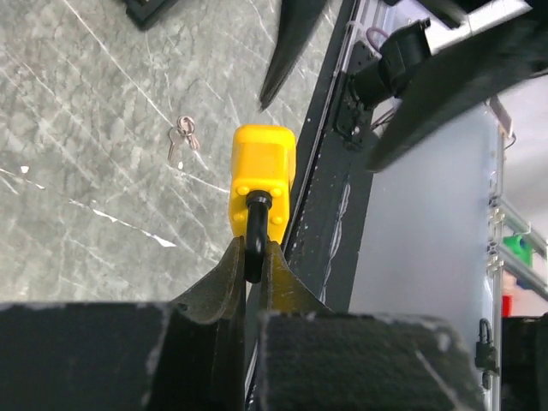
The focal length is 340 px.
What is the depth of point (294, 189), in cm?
46.5
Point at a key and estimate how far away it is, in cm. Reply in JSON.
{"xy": [175, 136], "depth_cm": 37.6}
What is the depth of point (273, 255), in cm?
12.0
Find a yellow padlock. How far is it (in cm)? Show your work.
Position in the image: (263, 149)
Edge pixels: (232, 181), (291, 185)
Apparent size = √((291 - 232)² + (185 - 181)²) = 59 px
Physical size ≈ 2.3 cm
Distance = focal length × physical size / apparent size = 340 × 2.3 / 59 = 13.3 cm
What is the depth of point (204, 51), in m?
0.416
